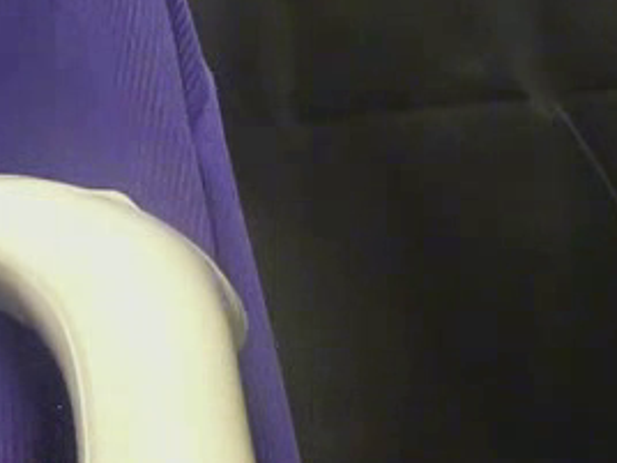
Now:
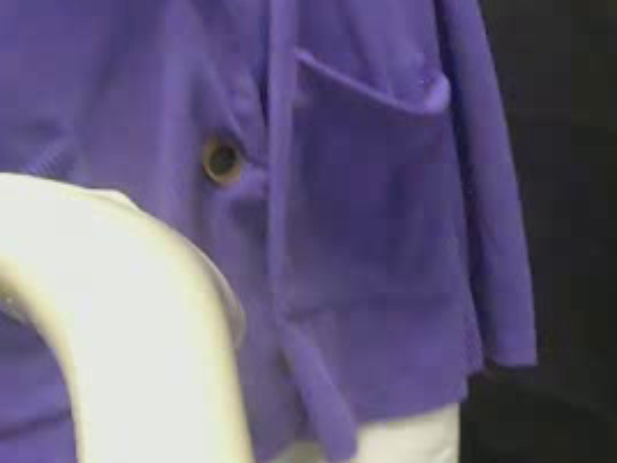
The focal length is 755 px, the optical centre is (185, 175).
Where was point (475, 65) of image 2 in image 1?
out of view
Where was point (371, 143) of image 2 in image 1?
out of view
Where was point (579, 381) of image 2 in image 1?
out of view
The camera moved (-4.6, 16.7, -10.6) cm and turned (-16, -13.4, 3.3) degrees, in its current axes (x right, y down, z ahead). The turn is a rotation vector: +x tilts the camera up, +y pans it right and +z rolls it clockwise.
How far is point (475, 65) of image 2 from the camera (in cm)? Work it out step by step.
In image 1: out of view, so can't triangulate
Depth ~ 38.0 cm
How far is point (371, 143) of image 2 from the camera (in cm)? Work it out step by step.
In image 1: out of view, so can't triangulate
Depth ~ 34.1 cm
